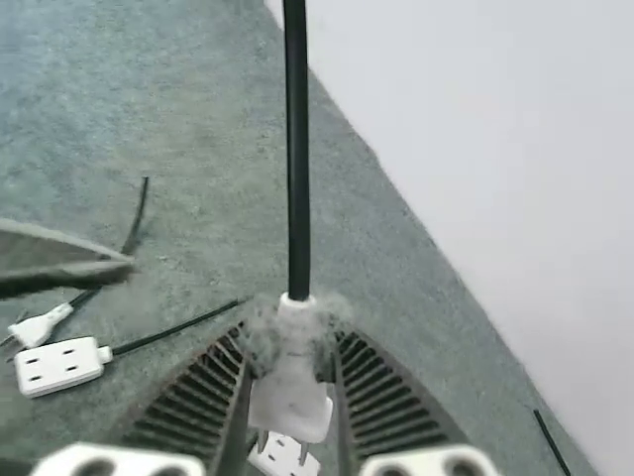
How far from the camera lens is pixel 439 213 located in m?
0.521

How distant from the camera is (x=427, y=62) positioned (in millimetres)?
467

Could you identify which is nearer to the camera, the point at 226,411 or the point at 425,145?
the point at 226,411

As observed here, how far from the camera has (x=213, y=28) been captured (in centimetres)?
55.6

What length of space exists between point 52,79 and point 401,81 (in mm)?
355

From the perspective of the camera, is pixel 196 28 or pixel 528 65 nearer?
pixel 528 65

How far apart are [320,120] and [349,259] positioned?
19.1cm

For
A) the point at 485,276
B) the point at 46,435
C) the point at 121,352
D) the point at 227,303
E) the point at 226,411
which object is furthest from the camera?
the point at 485,276

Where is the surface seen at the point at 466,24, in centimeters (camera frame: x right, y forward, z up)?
(13.2, 42.3, 20.2)

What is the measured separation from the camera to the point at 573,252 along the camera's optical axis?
42.1cm

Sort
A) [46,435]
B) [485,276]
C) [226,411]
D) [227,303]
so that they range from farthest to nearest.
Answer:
[485,276]
[227,303]
[46,435]
[226,411]

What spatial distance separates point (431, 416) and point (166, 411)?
0.050 meters

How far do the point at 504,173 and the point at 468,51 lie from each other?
0.123 meters

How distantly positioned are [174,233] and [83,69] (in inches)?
7.90

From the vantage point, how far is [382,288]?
472 millimetres

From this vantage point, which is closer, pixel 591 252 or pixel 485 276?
pixel 591 252

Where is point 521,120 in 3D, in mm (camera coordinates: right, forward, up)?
(181, 416, 109)

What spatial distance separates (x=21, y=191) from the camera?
0.367 meters

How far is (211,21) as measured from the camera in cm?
56.0

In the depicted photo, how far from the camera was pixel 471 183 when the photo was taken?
47.8 cm

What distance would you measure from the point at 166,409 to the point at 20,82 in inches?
17.82

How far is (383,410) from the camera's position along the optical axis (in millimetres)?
91

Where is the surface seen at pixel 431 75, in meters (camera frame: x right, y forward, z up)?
(0.110, 0.470, 0.170)
